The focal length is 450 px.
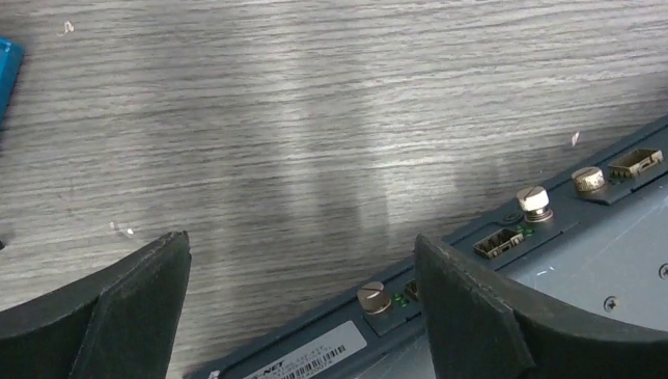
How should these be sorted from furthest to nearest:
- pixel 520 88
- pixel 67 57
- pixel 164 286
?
pixel 520 88, pixel 67 57, pixel 164 286

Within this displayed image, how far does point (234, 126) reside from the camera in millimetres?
160

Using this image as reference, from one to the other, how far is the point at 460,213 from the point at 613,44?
9.7 centimetres

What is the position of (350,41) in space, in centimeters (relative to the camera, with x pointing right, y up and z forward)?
(0.6, 5.5, 16.6)

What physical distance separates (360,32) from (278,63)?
1.30 inches

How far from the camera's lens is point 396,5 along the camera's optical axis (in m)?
0.169

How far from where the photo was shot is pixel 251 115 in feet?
0.528

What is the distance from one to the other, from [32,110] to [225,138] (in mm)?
64

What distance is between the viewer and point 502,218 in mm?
179

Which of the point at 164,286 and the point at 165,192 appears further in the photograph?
the point at 165,192

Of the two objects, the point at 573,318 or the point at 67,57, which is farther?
the point at 67,57

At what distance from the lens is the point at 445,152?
7.15 inches

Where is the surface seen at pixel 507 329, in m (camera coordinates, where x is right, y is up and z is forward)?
(0.031, -0.025, 0.083)

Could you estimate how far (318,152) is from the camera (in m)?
0.169

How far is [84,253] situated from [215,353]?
0.061 m

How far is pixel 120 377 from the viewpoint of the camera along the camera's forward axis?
9.3 centimetres

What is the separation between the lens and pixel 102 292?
89 mm

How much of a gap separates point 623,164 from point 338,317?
0.122 meters

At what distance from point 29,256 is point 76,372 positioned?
95 millimetres

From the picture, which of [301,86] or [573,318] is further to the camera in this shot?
[301,86]

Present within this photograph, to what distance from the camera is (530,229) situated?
163 mm

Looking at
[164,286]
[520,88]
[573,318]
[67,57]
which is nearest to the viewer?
[573,318]

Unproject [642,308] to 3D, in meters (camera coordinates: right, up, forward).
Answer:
(0.107, -0.041, 0.161)
